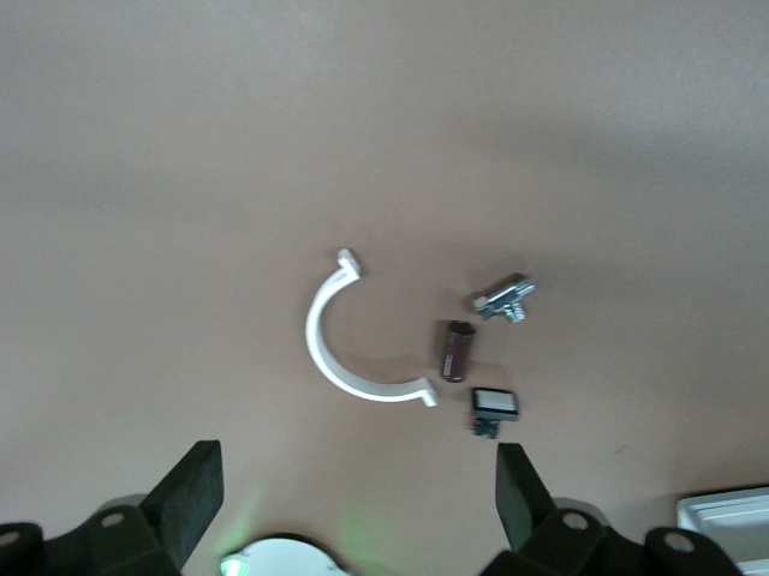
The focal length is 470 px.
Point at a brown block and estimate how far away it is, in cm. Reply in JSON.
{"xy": [457, 352], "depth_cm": 48.6}
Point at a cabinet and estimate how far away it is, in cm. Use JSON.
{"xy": [727, 514], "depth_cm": 55.7}
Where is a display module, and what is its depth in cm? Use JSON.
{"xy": [495, 405], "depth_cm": 51.1}
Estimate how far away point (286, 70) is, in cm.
40.1
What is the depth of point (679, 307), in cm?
47.5
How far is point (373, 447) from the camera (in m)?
0.578
